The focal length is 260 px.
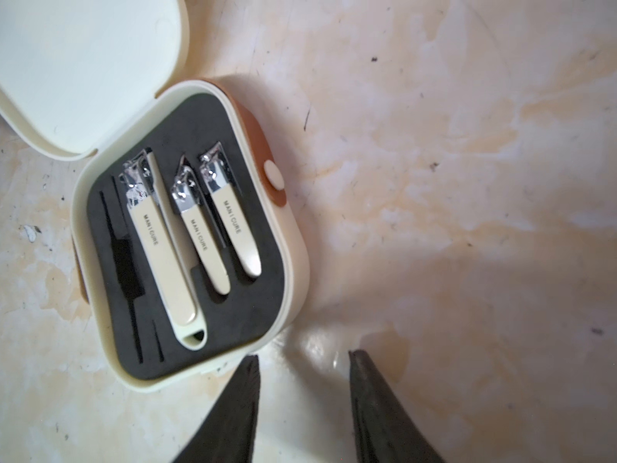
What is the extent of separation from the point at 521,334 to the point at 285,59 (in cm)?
13.2

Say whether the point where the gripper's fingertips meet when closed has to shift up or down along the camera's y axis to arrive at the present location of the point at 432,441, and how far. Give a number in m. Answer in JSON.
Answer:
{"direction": "down", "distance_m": 0.019}

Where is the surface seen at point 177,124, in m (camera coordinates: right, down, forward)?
(-0.059, -0.044, 0.113)

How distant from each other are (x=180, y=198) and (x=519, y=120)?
130 mm

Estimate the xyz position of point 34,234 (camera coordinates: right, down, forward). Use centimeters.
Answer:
(-19.1, 0.2, 17.4)

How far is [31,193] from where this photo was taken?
176mm

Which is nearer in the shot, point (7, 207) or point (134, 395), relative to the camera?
point (134, 395)

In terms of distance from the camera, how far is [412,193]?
97 mm

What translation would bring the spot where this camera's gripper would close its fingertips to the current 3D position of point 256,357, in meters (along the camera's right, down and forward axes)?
(-0.017, -0.006, 0.002)

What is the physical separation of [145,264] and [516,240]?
0.485 ft

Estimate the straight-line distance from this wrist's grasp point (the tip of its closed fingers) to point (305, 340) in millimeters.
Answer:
15

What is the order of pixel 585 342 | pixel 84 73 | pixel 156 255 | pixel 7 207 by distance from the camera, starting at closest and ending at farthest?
pixel 585 342
pixel 156 255
pixel 84 73
pixel 7 207

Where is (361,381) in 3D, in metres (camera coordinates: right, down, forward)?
(0.017, 0.045, 0.085)

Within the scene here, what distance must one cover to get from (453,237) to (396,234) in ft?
0.061

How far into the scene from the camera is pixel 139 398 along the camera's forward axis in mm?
137

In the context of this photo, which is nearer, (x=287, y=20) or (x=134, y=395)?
(x=287, y=20)

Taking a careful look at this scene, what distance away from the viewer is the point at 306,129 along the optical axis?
111 millimetres

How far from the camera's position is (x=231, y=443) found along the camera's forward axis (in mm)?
67

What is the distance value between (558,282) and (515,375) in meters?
0.031

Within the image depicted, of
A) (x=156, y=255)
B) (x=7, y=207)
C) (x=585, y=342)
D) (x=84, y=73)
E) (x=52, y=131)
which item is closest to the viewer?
(x=585, y=342)

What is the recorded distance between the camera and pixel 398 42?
0.330 ft

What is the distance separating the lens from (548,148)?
85 millimetres

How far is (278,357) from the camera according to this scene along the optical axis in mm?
113

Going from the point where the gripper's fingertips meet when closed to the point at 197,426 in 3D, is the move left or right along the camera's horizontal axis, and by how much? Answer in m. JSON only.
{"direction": "left", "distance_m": 0.051}

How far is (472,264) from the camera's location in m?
0.091

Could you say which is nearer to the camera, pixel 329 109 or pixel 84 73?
pixel 329 109

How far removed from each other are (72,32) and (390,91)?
17.0cm
